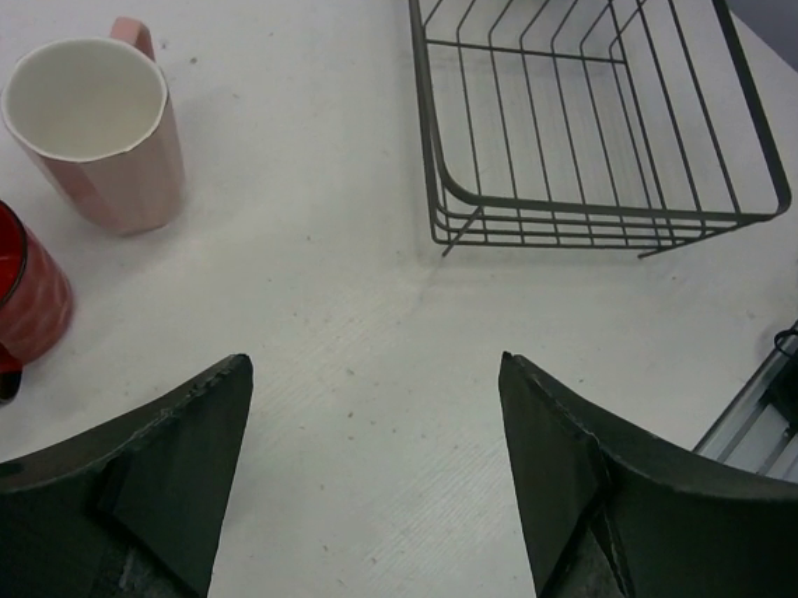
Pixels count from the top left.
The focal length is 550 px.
> What would you say the width of the pale pink mug @ <86, 102> is?
Approximately 7.4 cm.
> Hey, which is nearer the camera, the rack @ <574, 128> or the pale pink mug @ <86, 102>?
The pale pink mug, I think.
> What distance separates the red cup @ <17, 277> from the camera?
Approximately 27.7 cm.
